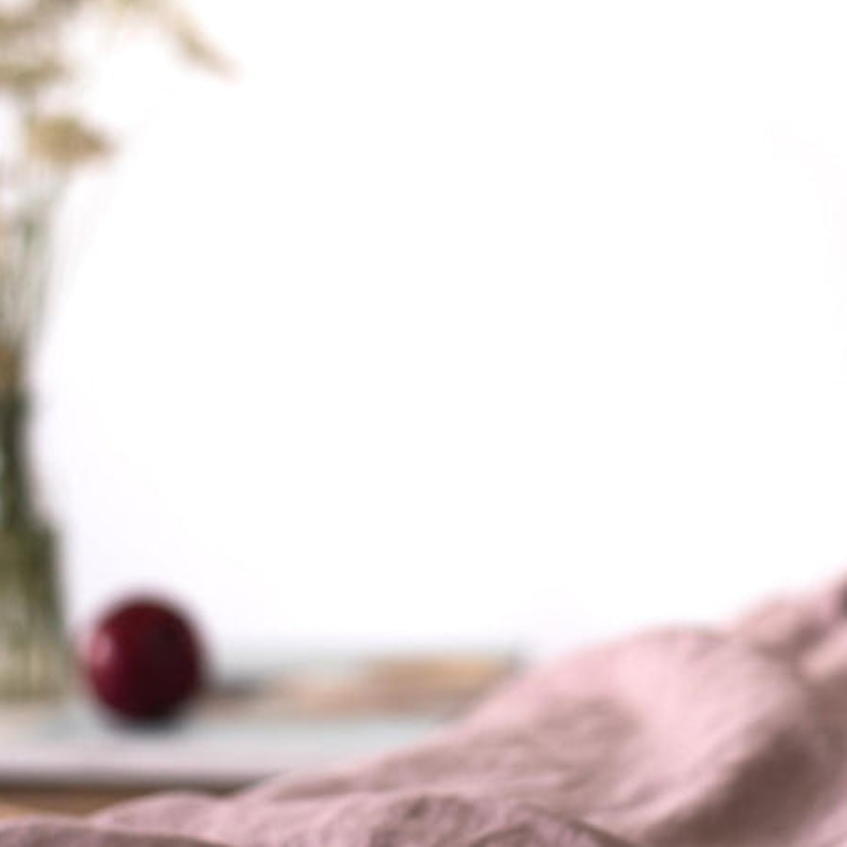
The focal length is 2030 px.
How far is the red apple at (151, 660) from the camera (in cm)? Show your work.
Edges: (143, 594), (143, 725)
Actual size ≈ 8.6 cm
Apparent size = 725 − 594 = 131 px
Depth = focal length × actual size ÷ apparent size = 2030 × 8.6 ÷ 131 = 133.3 cm
